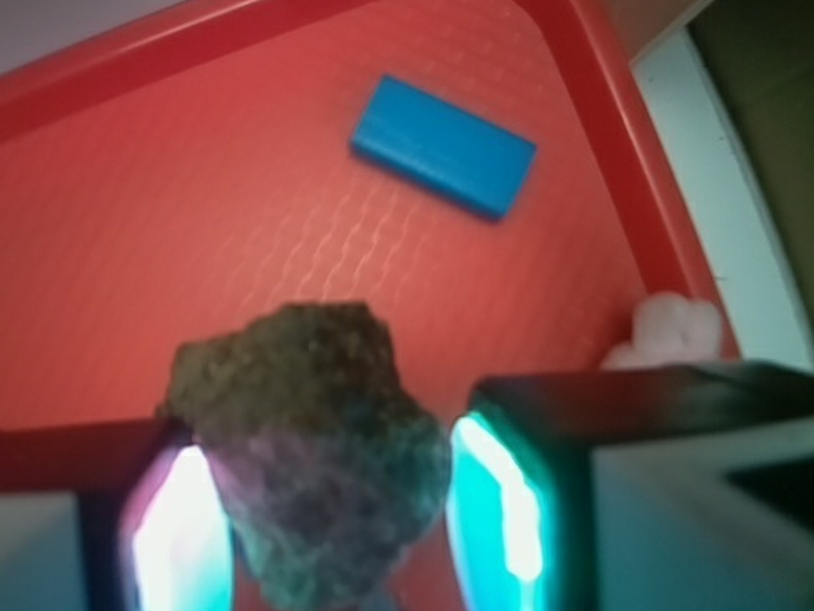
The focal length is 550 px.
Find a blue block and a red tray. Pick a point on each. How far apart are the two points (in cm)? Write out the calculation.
Blue block: pixel (426, 139), depth ~ 20.1 cm
Red tray: pixel (130, 196), depth ~ 21.7 cm
Gap across the image ~ 11.6 cm
Depth gap = 21.7 - 20.1 = 1.6 cm
Distance = sqrt(gap across the image**2 + depth gap**2) = sqrt(11.6**2 + 1.6**2) = 11.7 cm
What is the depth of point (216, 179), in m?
0.216
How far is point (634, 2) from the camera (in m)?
0.178
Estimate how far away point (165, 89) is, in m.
0.220
